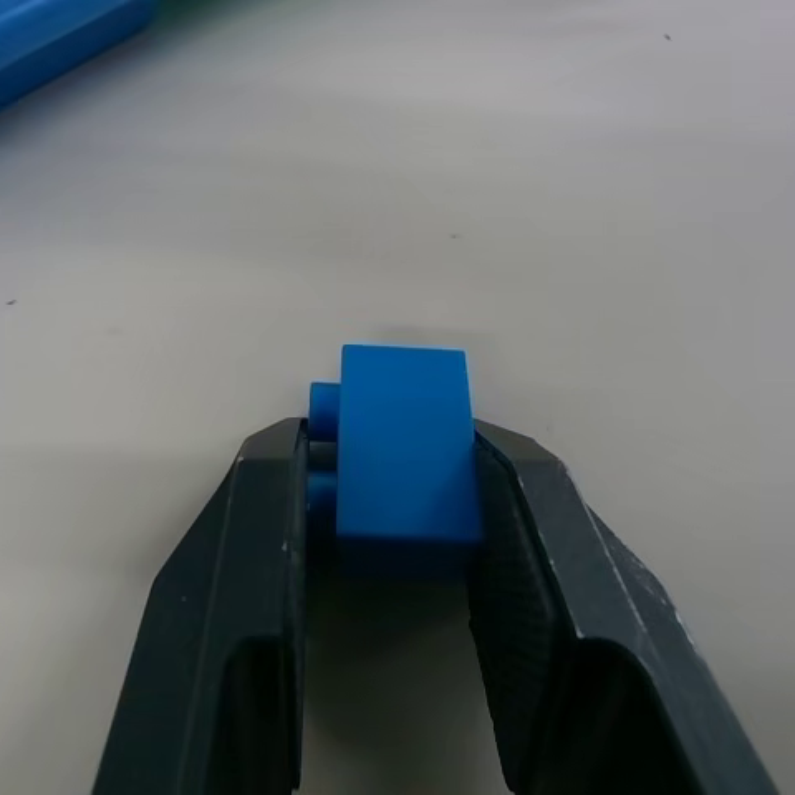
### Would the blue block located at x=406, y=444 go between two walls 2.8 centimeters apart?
Yes.

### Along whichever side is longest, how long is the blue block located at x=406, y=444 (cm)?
~3.1 centimeters.

